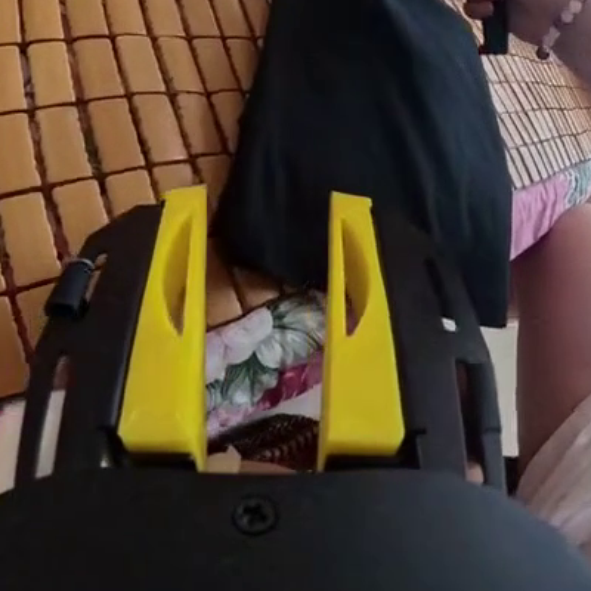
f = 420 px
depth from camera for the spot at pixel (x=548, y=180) Around 0.428 meters
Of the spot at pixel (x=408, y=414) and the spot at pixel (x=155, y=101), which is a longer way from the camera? The spot at pixel (x=155, y=101)
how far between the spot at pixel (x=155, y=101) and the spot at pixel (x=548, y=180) Around 0.444 meters
